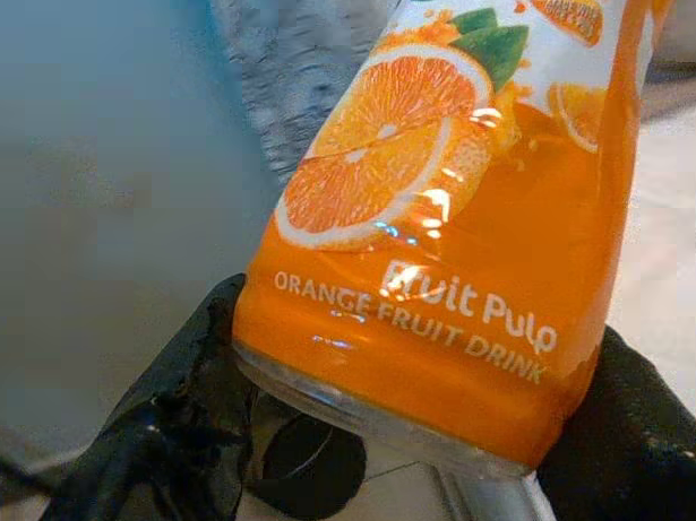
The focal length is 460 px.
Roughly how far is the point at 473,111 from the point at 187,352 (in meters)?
0.055

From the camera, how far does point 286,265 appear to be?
66mm

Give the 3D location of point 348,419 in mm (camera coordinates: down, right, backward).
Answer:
(23, 0, -67)

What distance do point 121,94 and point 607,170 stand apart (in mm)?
510

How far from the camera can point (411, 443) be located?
2.59 inches

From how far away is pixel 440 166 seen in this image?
0.062 m

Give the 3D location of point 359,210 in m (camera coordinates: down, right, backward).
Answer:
(-0.007, 0.002, -0.064)

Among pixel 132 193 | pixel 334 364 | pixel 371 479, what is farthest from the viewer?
pixel 371 479

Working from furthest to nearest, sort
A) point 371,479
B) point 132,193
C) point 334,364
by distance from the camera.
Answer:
point 371,479 → point 132,193 → point 334,364

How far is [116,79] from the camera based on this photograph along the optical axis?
45.6 centimetres

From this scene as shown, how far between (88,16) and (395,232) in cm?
48.2

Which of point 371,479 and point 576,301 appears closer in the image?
point 576,301

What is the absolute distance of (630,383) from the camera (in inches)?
2.47

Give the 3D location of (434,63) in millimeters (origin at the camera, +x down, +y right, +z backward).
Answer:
(-30, 13, -70)

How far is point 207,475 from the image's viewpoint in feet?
0.215

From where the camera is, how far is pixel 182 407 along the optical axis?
0.207 feet

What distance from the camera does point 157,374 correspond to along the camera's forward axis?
0.066m

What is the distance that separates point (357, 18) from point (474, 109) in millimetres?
277

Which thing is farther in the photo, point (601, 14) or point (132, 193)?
point (132, 193)

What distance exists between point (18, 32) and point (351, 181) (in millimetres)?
511

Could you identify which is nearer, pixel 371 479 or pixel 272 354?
pixel 272 354

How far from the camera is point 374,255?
0.197 ft

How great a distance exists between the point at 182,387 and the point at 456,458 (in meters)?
0.040
